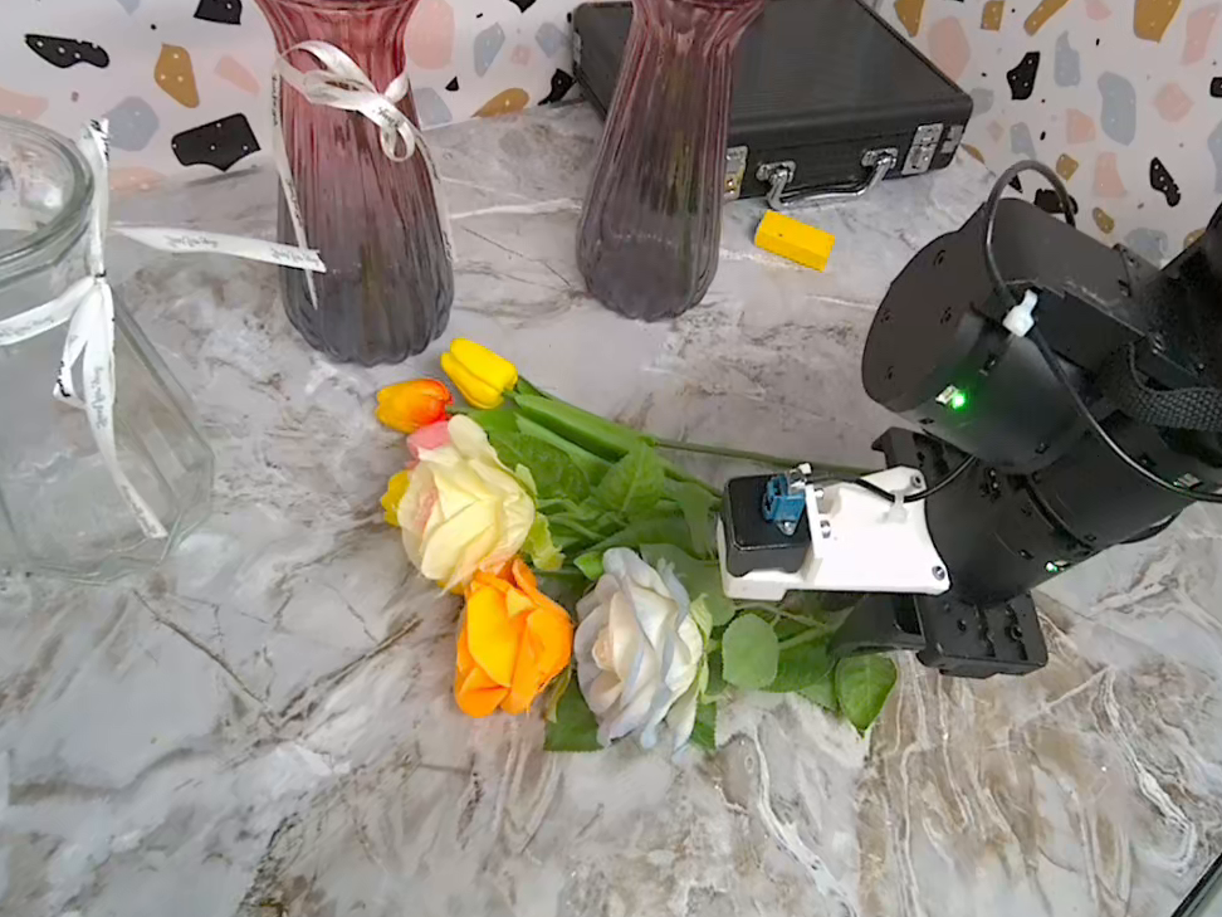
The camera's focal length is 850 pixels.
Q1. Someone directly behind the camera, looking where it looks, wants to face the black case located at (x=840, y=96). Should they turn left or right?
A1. right

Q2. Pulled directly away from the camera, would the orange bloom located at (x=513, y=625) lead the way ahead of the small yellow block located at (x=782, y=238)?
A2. no

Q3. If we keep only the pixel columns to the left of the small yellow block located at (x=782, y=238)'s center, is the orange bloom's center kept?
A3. yes

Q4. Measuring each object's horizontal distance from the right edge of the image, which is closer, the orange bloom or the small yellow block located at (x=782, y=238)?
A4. the small yellow block

